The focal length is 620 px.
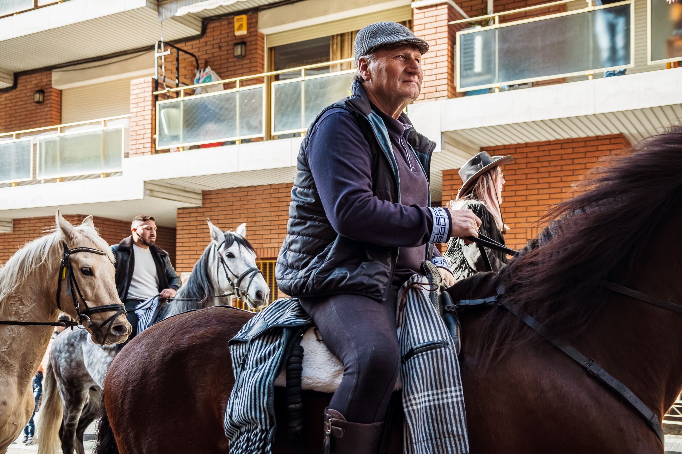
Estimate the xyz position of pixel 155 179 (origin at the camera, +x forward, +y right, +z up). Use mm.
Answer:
(12578, -3734, 966)

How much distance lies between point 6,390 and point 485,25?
9.75 metres

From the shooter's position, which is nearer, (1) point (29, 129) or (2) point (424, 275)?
(2) point (424, 275)

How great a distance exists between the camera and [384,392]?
2.28 m

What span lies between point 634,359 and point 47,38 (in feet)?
53.4

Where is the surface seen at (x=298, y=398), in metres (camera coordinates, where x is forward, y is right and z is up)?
(2.49, -0.17, -0.69)

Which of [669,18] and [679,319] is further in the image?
[669,18]

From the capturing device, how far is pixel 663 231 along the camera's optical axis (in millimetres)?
2234

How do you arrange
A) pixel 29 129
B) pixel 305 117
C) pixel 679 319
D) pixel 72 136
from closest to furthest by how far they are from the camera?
pixel 679 319, pixel 305 117, pixel 72 136, pixel 29 129

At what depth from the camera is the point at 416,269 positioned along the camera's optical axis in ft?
8.87

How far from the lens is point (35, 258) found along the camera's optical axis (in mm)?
4734

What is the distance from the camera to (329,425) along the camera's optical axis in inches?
91.6

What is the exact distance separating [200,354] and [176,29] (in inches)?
536

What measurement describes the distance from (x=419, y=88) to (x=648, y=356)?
4.56 ft

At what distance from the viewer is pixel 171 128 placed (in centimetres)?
1262

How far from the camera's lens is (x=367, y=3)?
13.1 meters

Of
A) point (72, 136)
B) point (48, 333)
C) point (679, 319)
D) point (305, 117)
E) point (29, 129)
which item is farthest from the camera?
point (29, 129)

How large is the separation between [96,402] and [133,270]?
1.56m

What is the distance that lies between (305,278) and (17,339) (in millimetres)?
3156

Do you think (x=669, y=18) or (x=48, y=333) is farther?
(x=669, y=18)

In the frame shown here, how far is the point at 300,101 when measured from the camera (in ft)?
37.4

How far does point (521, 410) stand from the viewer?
7.20 ft

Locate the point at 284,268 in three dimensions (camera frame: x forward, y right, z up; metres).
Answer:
(2.63, -0.24, -0.18)
